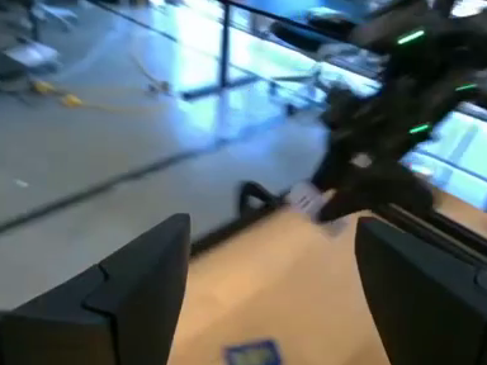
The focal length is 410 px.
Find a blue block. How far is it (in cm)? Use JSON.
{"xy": [253, 359], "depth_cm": 48.8}
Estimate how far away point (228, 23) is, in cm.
300.9
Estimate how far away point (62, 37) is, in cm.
392.8
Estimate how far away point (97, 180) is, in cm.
217.0
